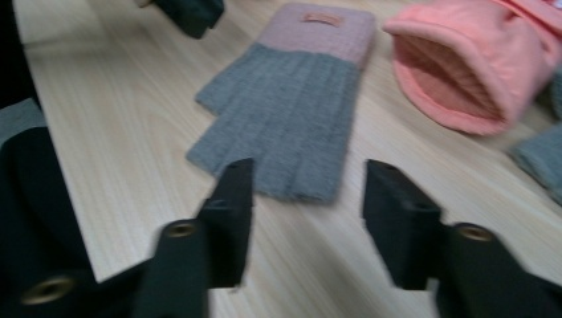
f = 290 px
What's the z-distance of the spot at pixel (110,16) from the camera? Reply in plain English.
Estimated at 30 cm.
closer one? the spot at pixel (334,86) / the spot at pixel (19,221)
Reply in plain English.
The closer one is the spot at pixel (334,86).
More than 40 cm between the camera and the spot at pixel (21,251)? Write 1 for yes and 0 for no.
0
Length of the straight line joining the spot at pixel (503,58) and the spot at pixel (334,86)? Reply in plain English.
Around 8 cm.
So how far away from us is the spot at pixel (276,131) in this picture? Reply in plain English.
17 cm from the camera.
Compute the norm of the vector from the spot at pixel (110,16) to the spot at pixel (276,131). Reply in plain English.
Straight line: 25 cm.
